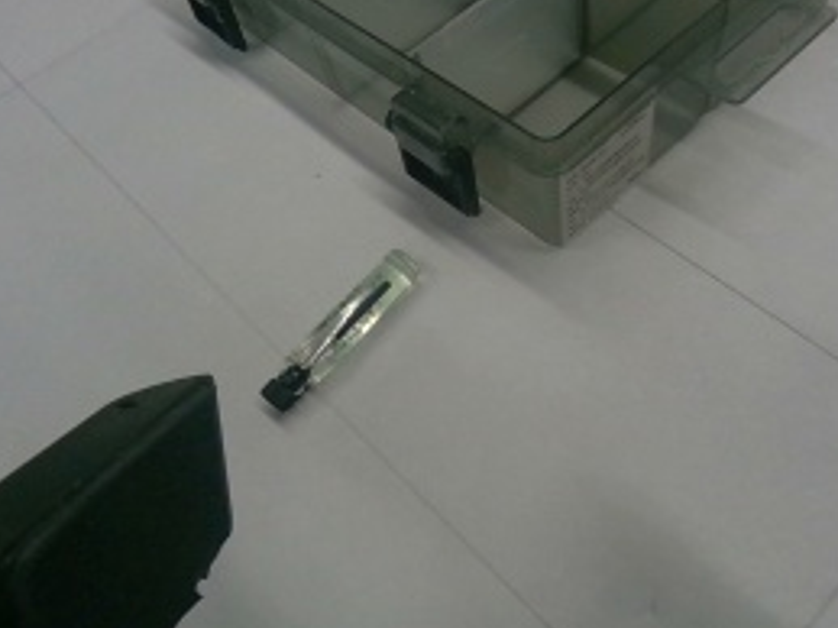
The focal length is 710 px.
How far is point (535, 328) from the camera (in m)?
0.182
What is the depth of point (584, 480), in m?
0.162
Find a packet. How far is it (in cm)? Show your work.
Position in the image: (341, 328)
Opposite edges: (269, 402), (413, 258)
Span in the image = √((413 − 269)² + (402 − 258)²) = 204 px
Real span ≈ 5.4 cm
Distance = focal length × real span ÷ span in the image = 710 × 5.4 ÷ 204 = 18.8 cm
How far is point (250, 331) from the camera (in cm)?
19.2
